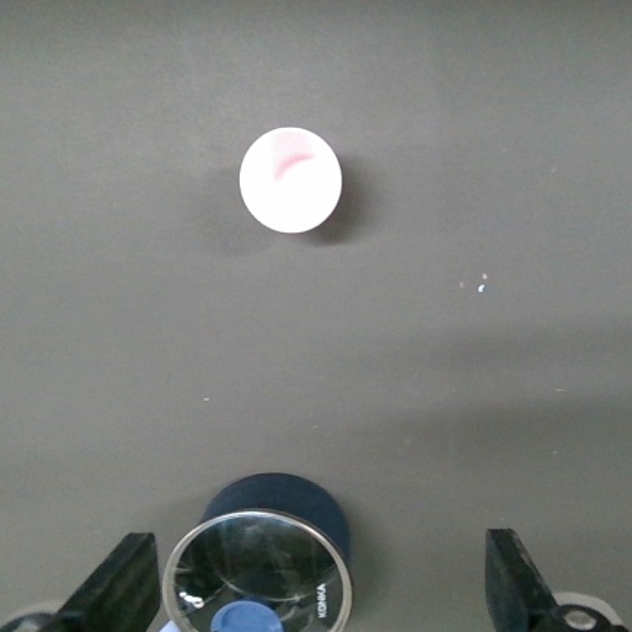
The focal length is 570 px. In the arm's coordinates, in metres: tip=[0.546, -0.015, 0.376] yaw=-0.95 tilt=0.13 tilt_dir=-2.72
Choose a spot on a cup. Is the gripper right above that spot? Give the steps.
Cup: pixel (289, 183)
Where the gripper would land: (358, 334)
Offset right in the image ≈ -0.055 m
Offset up in the image ≈ 0.136 m
Image right, in the arm's axes = (cos(yaw), sin(yaw)) = (cos(-0.95), sin(-0.95)) = (0.582, -0.813)
Image up, in the arm's axes = (-sin(yaw), cos(yaw)) = (0.813, 0.582)
Move = offset right × image right + offset up × image up = -0.055 × (0.582, -0.813) + 0.136 × (0.813, 0.582) = (0.079, 0.124) m
Goal = tip + move = (0.546, -0.015) + (0.079, 0.124) = (0.625, 0.109) m
Distance to move = √(0.079² + 0.124²) = 0.147 m
Lined up (within 0.02 m)? 0.147 ≥ 0.02, so no
